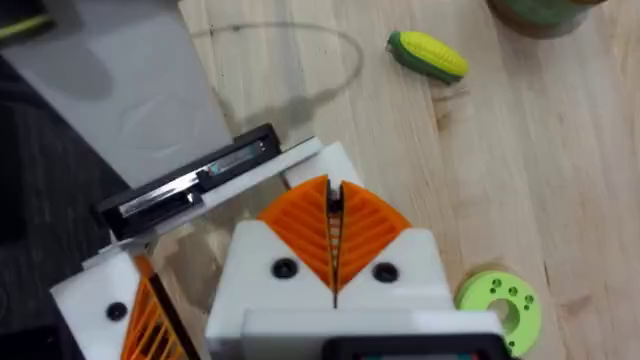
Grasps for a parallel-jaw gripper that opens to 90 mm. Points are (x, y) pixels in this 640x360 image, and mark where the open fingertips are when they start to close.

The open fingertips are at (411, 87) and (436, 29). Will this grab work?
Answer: Yes

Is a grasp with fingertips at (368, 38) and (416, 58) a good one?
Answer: No

